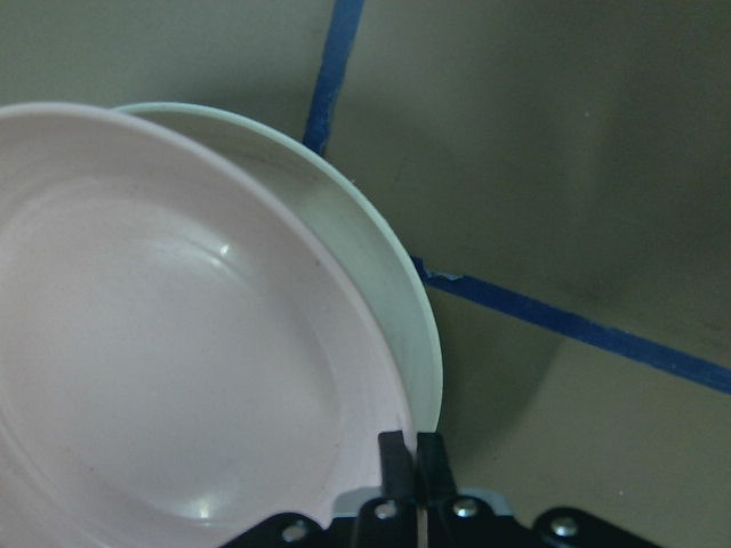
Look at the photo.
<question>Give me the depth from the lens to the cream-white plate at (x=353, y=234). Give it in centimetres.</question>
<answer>~19.3 cm</answer>
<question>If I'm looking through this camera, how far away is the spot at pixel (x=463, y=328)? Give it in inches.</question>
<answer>~8.6 in</answer>
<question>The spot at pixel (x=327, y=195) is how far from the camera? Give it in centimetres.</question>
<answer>~18.9 cm</answer>
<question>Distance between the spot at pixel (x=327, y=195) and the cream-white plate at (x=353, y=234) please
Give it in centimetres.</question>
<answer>~1.7 cm</answer>
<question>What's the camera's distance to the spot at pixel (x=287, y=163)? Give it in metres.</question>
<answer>~0.189 m</answer>
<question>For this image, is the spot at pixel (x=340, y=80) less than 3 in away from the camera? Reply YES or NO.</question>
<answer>NO</answer>
